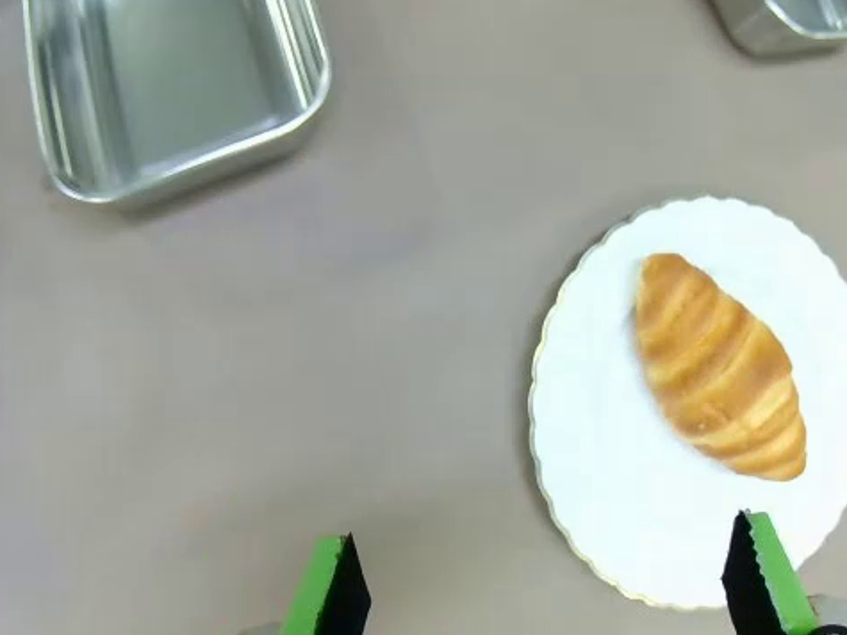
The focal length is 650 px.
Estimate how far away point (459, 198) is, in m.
0.31
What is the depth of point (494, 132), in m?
0.31
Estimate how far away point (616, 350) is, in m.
0.32
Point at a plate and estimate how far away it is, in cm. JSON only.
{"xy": [610, 466], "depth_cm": 31.8}
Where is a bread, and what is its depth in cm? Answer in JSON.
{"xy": [717, 368], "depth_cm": 29.8}
